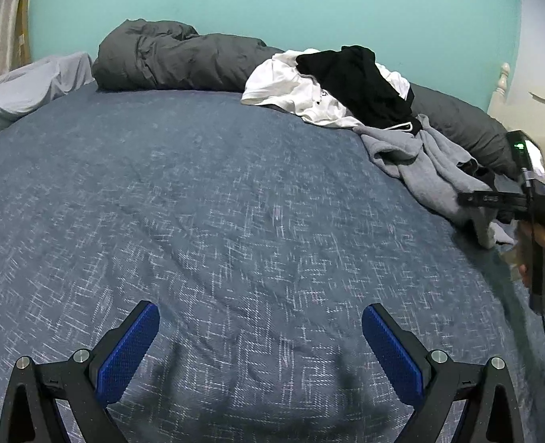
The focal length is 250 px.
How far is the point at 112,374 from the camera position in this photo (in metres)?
0.057

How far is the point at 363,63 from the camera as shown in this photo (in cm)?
51.6

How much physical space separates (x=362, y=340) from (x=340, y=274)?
6.3cm

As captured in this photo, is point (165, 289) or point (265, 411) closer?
point (265, 411)

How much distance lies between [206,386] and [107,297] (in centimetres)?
9.4

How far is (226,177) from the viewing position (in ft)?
0.947

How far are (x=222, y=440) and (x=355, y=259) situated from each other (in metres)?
0.189

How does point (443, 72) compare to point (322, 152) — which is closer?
point (322, 152)

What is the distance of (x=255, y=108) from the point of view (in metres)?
0.538

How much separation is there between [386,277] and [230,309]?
14.9cm

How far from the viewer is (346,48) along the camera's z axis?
542 millimetres

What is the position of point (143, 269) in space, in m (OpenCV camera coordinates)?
(-0.100, 0.037, 0.169)

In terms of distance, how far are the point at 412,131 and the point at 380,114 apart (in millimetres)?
97

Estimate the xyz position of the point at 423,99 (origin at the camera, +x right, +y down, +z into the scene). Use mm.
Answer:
(518, -419, 648)

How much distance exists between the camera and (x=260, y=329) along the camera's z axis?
0.516 feet

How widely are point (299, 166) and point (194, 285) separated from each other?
0.234m

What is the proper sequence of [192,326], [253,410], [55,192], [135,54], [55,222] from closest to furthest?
[253,410] < [192,326] < [55,222] < [55,192] < [135,54]

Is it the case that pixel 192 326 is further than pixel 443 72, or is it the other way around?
pixel 443 72

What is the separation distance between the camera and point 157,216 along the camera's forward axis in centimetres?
21.7

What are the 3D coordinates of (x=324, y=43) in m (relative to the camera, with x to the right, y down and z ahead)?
(0.231, -0.761, 0.834)

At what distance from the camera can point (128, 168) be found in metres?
0.273

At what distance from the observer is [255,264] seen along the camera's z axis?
19.9cm

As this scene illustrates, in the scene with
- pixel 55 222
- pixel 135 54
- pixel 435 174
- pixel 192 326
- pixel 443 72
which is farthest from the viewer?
pixel 443 72
